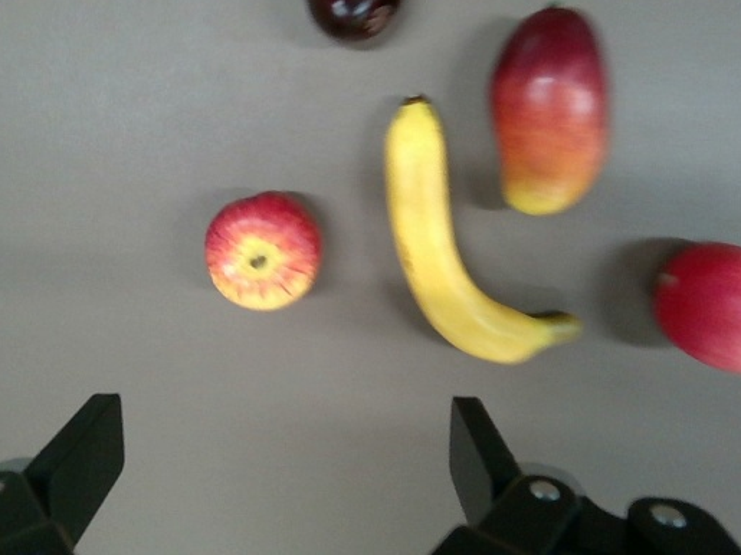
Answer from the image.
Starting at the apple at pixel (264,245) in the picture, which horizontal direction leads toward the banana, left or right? Right
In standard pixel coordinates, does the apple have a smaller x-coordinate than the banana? Yes
